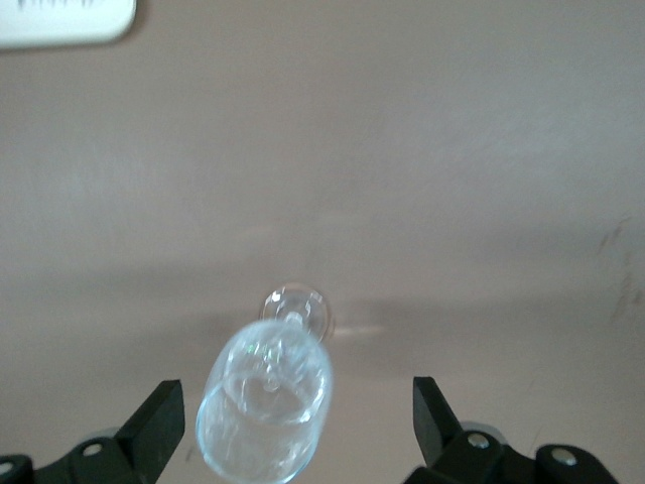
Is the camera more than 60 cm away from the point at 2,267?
No

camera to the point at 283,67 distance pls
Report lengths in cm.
36.7

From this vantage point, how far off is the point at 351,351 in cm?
39.3

